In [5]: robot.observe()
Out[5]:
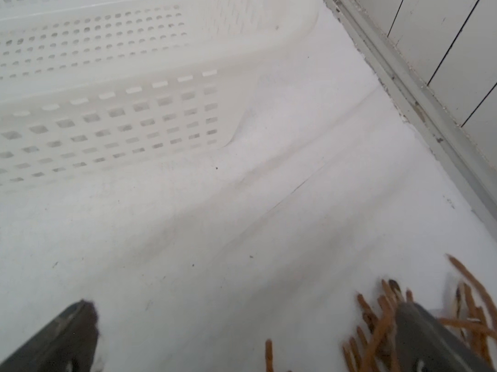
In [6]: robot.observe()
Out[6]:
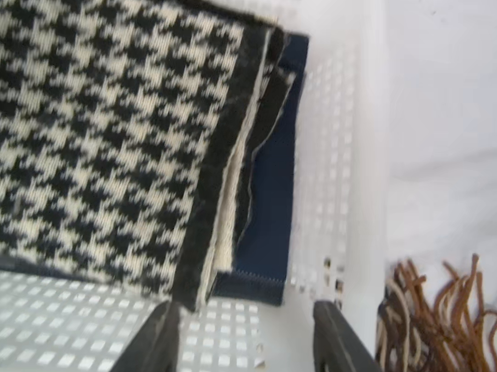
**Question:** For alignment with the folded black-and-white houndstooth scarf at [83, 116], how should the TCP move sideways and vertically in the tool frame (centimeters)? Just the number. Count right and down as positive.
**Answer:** -11.6, -0.8

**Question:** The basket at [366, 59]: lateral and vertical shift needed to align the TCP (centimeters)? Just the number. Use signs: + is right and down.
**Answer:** +7.3, -4.4

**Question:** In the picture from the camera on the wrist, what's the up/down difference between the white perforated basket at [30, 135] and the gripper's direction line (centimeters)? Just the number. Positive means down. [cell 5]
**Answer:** -2.5

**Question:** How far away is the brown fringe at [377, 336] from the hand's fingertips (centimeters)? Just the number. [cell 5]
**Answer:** 8.8

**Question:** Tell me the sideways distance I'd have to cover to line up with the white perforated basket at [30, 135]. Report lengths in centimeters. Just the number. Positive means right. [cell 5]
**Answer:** -10.6

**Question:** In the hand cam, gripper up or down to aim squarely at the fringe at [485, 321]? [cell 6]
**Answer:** down

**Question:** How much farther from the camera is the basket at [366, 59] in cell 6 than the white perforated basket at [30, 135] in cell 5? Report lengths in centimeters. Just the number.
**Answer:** 5.0

